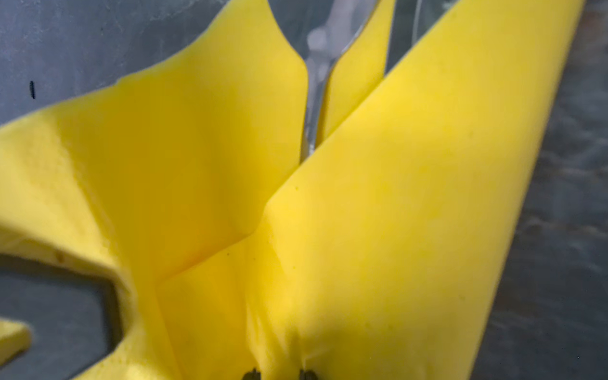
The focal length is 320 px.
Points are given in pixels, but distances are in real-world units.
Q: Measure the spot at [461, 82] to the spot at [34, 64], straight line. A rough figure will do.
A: roughly 10 inches
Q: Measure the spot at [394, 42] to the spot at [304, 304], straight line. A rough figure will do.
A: roughly 3 inches
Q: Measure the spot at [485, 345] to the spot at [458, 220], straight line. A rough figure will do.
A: roughly 1 inch
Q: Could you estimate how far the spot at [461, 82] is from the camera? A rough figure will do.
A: roughly 3 inches
